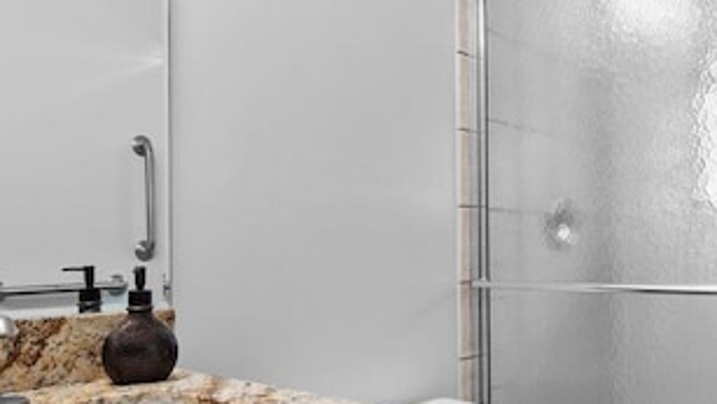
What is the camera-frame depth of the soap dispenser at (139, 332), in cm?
108.3
